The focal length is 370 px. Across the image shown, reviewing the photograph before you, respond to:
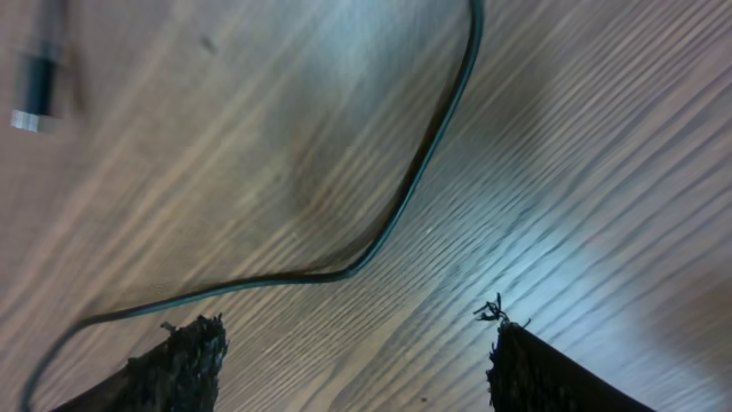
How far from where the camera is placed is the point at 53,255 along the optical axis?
197mm

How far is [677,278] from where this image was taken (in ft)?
0.551

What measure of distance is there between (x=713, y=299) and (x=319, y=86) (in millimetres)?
203

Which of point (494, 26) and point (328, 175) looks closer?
point (494, 26)

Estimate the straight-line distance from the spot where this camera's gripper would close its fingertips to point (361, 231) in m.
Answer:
0.083

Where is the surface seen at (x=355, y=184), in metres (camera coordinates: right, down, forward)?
(-0.003, -0.009, 0.166)

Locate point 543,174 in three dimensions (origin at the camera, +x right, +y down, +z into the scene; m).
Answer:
(0.077, -0.013, 0.157)

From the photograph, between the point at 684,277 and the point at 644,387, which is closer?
the point at 684,277

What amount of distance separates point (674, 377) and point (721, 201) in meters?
0.095

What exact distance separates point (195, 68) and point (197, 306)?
0.401 ft

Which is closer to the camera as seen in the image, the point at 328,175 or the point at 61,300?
the point at 328,175

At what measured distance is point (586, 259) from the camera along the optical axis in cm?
16.9

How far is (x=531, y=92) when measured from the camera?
146 millimetres

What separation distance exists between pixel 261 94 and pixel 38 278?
16.9cm

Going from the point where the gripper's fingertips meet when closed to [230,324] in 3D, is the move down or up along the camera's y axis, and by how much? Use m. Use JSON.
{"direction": "down", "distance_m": 0.031}

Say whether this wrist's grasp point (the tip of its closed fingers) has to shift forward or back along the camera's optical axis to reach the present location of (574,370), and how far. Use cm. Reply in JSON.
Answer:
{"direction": "back", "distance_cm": 2.7}

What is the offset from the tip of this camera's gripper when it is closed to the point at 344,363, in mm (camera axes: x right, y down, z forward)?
(-10, 53, 110)

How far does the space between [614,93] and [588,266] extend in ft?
0.252

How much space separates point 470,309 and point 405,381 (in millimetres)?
59

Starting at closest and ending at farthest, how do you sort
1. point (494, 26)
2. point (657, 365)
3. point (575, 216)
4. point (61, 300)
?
point (494, 26) → point (575, 216) → point (657, 365) → point (61, 300)

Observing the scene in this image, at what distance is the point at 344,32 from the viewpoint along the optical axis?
145mm

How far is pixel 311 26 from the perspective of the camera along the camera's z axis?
14.5 centimetres

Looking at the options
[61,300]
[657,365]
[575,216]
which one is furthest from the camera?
[61,300]

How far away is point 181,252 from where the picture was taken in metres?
0.188

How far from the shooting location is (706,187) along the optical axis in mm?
152

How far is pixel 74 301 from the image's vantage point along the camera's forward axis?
0.207 metres

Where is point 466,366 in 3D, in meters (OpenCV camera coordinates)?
(0.055, 0.087, 0.197)
